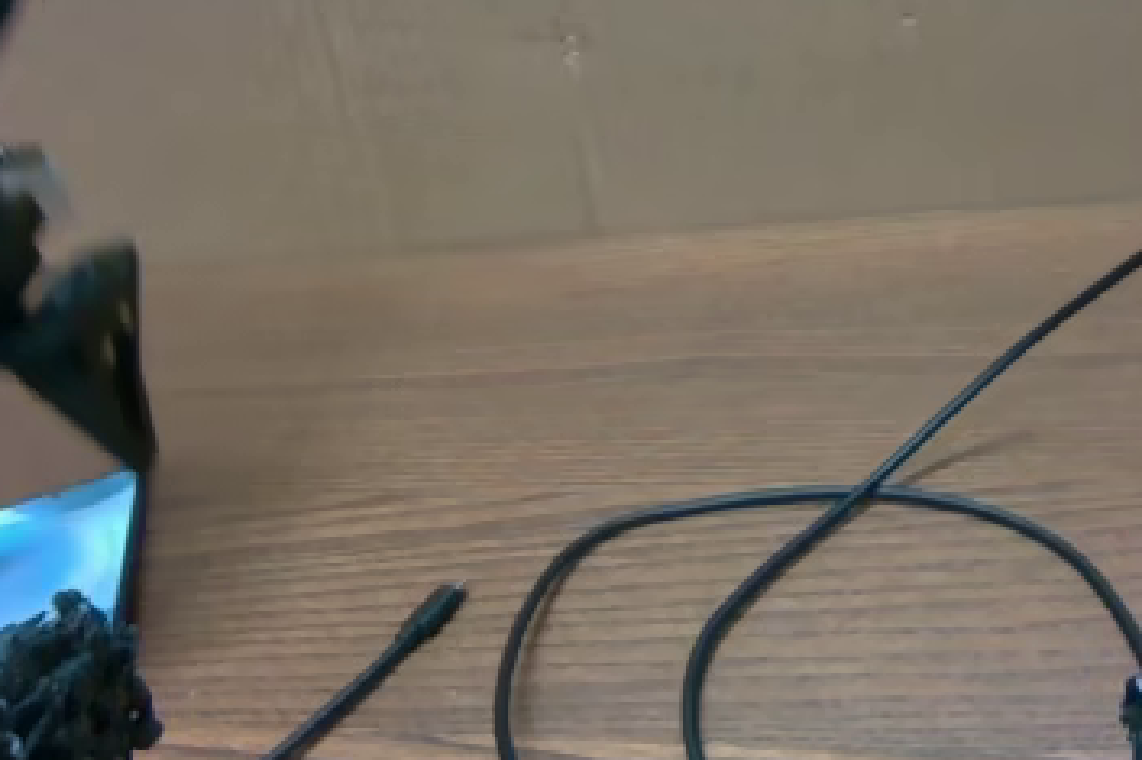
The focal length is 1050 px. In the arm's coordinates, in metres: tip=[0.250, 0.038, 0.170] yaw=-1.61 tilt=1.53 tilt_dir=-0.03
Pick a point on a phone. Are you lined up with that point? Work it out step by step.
Phone: pixel (50, 544)
Going straight down, the gripper lands: below the picture
Gap right in the picture ~ -0.276 m
Gap up in the picture ~ 0.261 m
Picture right, in the arm's axes = (cos(yaw), sin(yaw)) = (cos(-1.61), sin(-1.61)) = (-0.039, -0.999)
Picture up, in the arm's axes = (-sin(yaw), cos(yaw)) = (0.999, -0.039)
Move = gap right * picture right + gap up * picture up = -0.276 * (-0.039, -0.999) + 0.261 * (0.999, -0.039) = (0.272, 0.266) m
Target = tip + move = (0.250, 0.038) + (0.272, 0.266) = (0.522, 0.304) m
Distance to move = sqrt(0.272**2 + 0.266**2) = 0.380 m
Lined up (within 0.02 m)? 0.380 >= 0.02, so no
